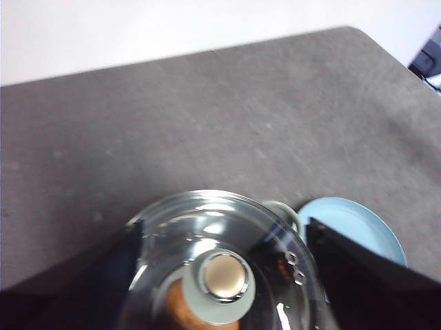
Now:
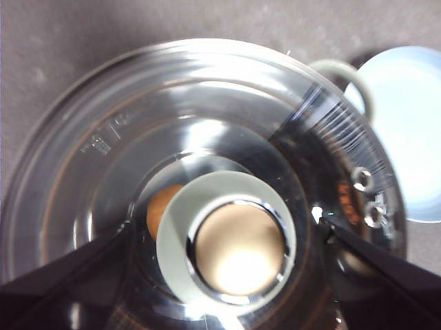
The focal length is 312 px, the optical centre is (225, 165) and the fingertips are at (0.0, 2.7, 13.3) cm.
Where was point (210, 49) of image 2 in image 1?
[210, 196]
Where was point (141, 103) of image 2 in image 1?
[170, 224]
